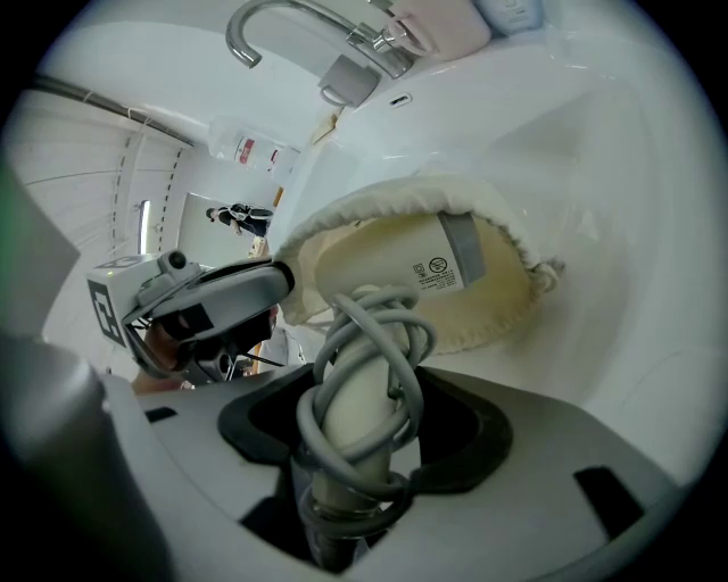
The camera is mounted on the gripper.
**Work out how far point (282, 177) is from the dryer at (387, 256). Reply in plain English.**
About 157.4 centimeters apart.

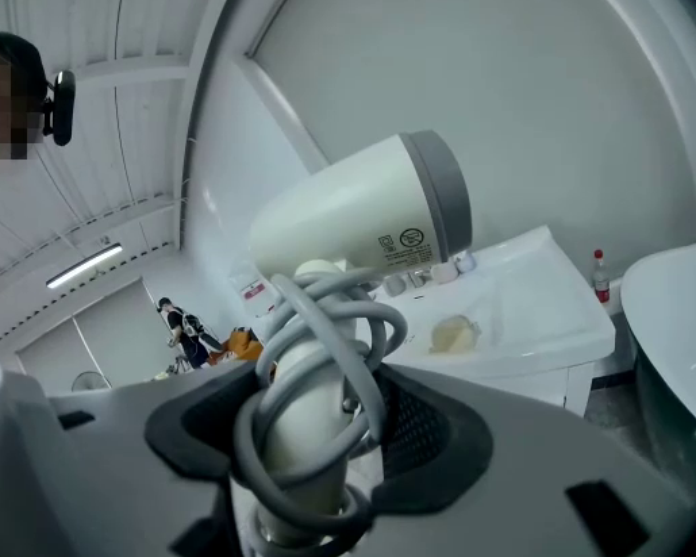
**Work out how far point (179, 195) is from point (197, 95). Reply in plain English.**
About 147.7 centimeters apart.

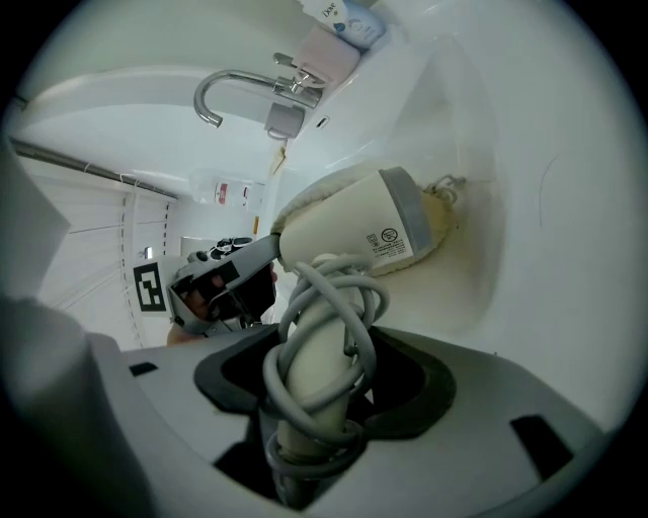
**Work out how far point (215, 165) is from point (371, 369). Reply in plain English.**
About 139.8 centimeters apart.

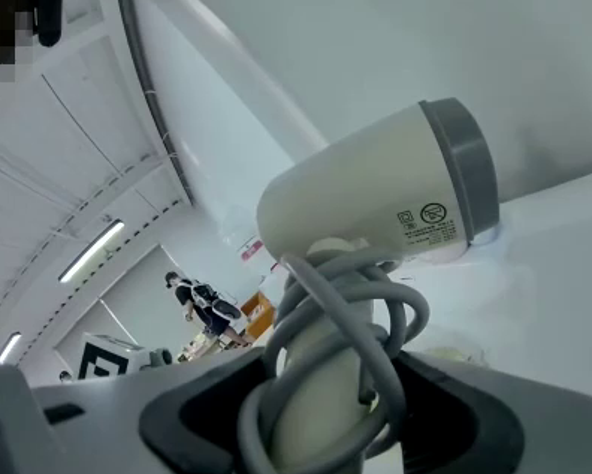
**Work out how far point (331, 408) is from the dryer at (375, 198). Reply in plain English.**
About 9.7 centimeters apart.

